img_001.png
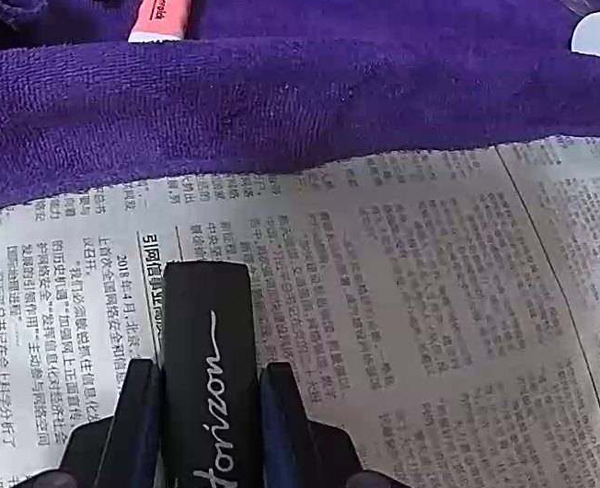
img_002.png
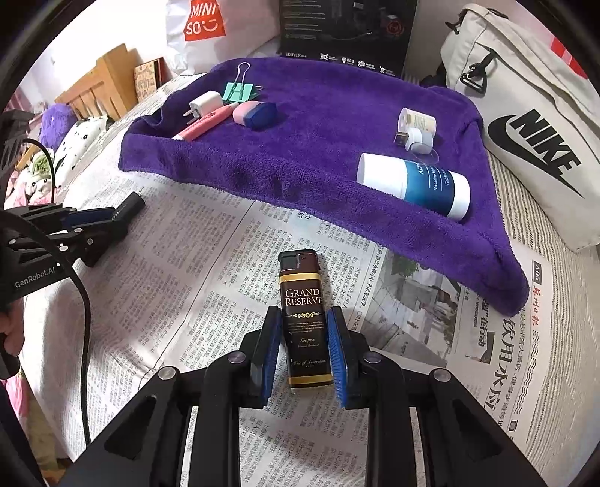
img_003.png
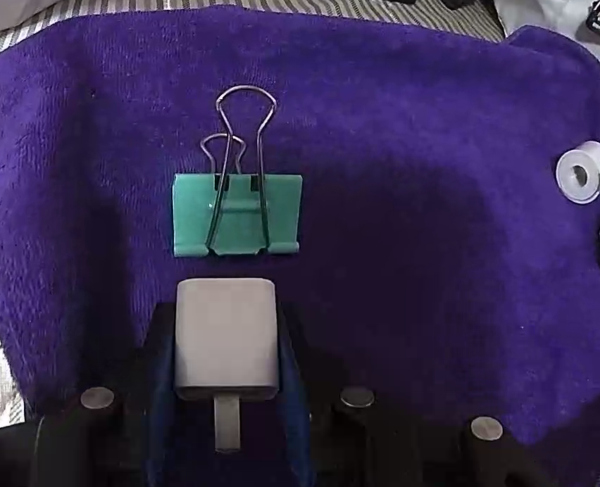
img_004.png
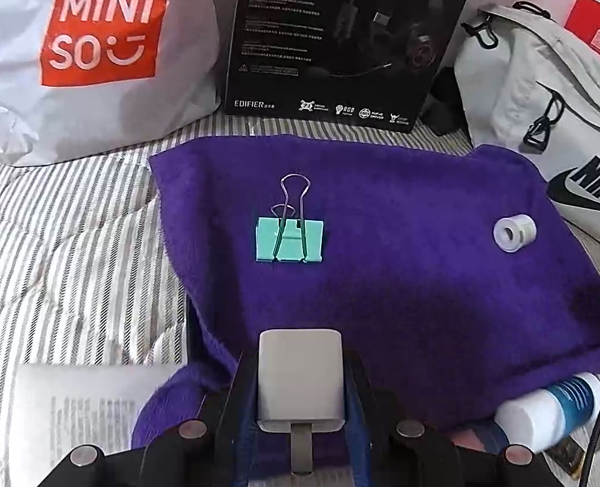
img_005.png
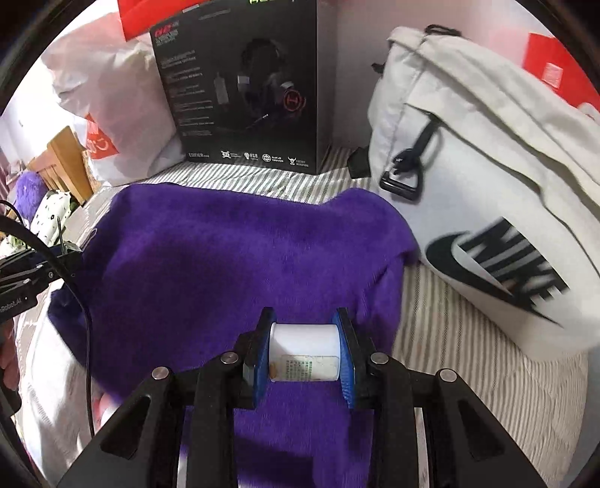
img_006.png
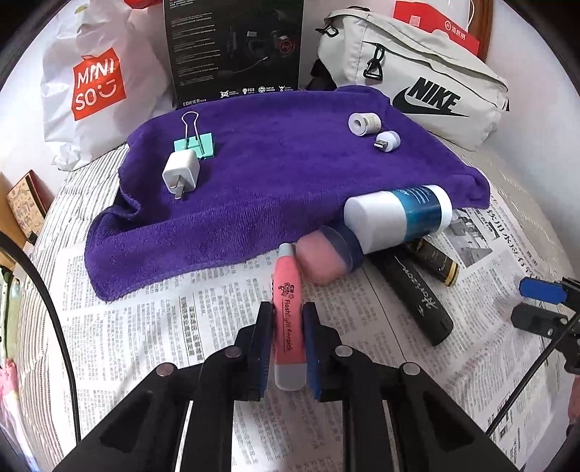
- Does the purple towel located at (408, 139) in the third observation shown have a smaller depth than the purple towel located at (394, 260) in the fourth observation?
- Yes.
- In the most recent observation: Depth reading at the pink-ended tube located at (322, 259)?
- 12.9 centimetres.
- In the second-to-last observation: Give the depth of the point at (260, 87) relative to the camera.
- 19.3 centimetres.
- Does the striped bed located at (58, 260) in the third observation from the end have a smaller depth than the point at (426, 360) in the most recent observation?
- No.
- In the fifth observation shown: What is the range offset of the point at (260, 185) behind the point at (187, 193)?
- 5.6 centimetres.
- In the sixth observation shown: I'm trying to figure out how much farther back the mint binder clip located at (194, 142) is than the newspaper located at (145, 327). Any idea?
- 7.7 centimetres.
